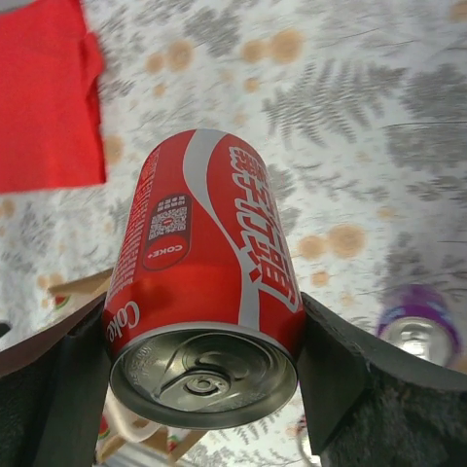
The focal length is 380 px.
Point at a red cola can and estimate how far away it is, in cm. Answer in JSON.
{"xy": [204, 316], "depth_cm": 9.3}
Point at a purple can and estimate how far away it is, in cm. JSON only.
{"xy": [415, 323], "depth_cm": 31.0}
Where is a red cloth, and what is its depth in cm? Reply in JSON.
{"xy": [29, 62], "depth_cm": 62.5}
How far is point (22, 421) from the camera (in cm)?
6.7
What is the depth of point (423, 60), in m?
0.382
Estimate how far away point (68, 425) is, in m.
0.088
